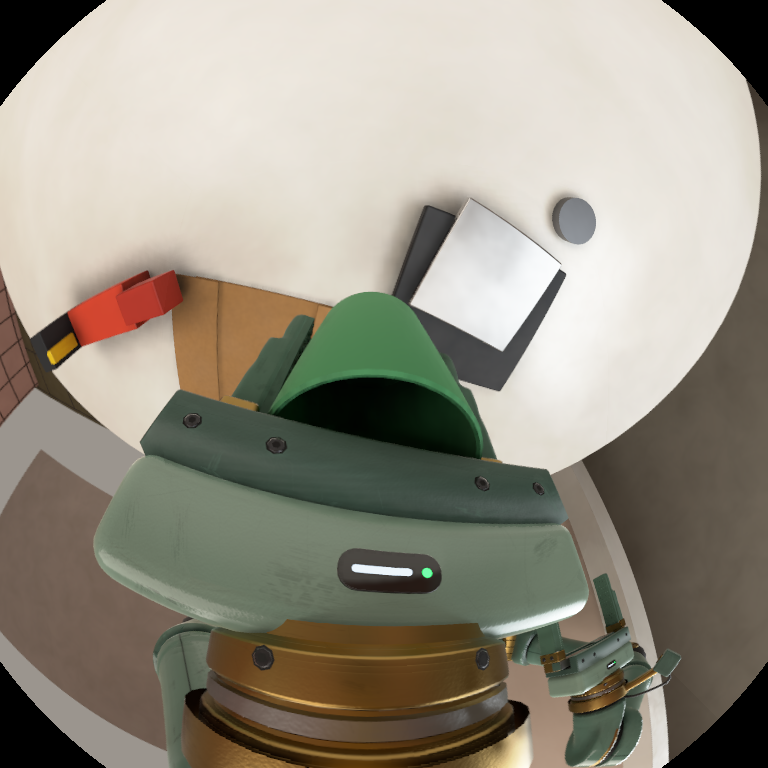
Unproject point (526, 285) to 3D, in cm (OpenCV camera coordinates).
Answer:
(11.9, -8.2, 20.9)

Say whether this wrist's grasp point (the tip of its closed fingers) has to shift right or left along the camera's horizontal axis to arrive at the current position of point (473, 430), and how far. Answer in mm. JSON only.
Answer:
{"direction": "right", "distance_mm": 31}

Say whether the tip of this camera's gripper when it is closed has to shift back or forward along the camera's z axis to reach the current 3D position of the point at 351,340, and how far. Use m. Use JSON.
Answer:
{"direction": "back", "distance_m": 0.073}

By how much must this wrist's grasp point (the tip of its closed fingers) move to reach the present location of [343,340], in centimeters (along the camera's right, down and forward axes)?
(-0.5, 0.6, -7.2)

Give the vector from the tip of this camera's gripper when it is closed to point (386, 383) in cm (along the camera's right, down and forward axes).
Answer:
(0.8, 1.8, 0.9)

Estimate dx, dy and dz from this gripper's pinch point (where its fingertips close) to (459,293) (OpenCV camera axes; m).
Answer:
(0.067, -0.054, 0.064)

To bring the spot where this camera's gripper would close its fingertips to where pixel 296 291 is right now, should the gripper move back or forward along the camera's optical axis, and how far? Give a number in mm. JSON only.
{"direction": "forward", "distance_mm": 88}

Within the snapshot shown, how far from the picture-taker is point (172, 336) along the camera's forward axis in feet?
0.851

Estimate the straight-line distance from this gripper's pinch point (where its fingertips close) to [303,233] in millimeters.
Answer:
135

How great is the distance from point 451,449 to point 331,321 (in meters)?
0.065

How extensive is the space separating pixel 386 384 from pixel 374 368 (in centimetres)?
9.9

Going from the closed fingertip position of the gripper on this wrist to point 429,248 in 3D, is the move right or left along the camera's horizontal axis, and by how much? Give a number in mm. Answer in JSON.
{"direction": "right", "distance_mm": 42}

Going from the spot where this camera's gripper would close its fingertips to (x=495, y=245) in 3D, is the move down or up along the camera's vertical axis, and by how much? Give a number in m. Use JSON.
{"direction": "up", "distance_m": 0.088}

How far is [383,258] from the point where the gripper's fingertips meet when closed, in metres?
0.113

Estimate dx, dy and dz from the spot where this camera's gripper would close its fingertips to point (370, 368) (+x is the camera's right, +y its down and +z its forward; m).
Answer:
(0.004, 0.015, -0.089)

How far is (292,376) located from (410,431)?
6.7 cm

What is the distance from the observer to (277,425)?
0.062 meters

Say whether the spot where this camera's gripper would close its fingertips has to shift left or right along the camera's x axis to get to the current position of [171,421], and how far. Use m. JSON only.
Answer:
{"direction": "left", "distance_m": 0.040}

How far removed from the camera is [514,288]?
8.30 inches

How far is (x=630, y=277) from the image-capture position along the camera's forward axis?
21.6 cm
